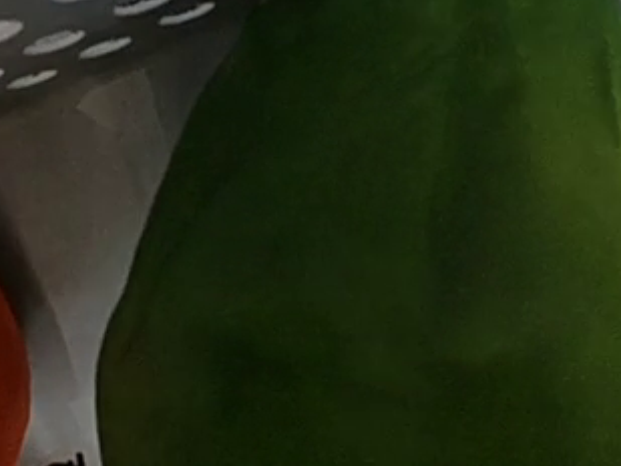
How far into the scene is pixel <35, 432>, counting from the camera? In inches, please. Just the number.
5.9
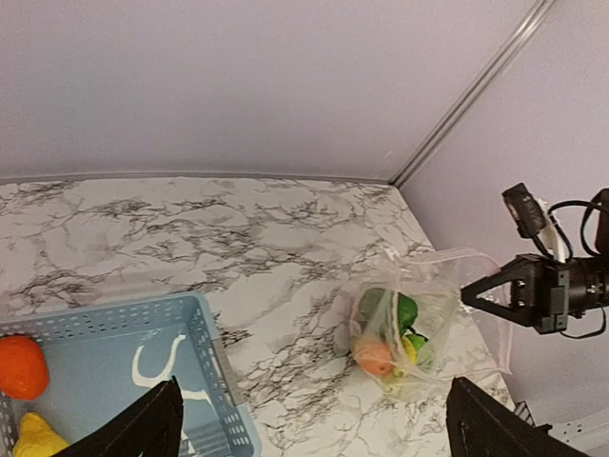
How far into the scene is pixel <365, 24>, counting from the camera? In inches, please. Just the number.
18.6
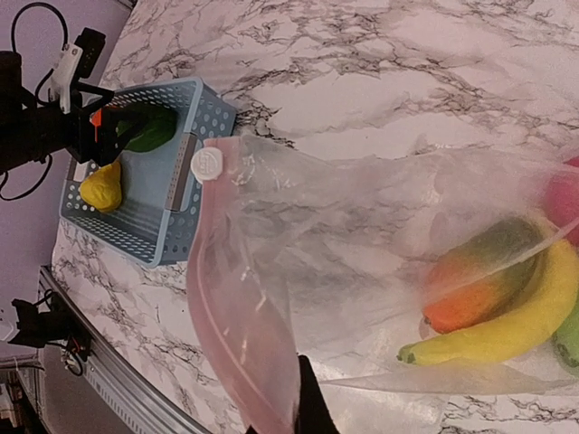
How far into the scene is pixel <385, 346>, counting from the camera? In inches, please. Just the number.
10.3
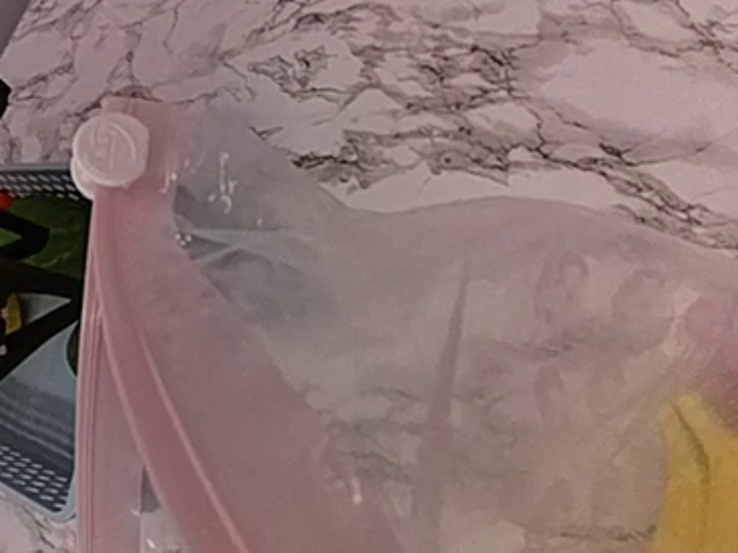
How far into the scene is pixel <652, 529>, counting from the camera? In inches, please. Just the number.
10.8
